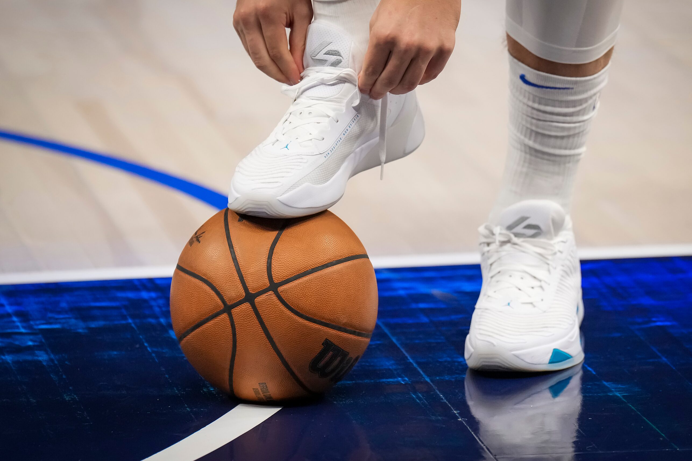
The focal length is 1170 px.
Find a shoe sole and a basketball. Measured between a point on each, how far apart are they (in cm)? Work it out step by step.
Shoe sole: pixel (350, 167), depth: about 142.8 cm
Basketball: pixel (273, 304), depth: about 130.7 cm
Gap in the image plane: about 17.8 cm
Depth gap = 142.8 - 130.7 = 12.1 cm
Distance = sqrt(gap in the image plane^2 + depth gap^2) = sqrt(17.8^2 + 12.1^2) = 21.5 cm
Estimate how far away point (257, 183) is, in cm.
130.3
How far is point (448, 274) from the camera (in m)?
1.836
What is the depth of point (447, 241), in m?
2.036
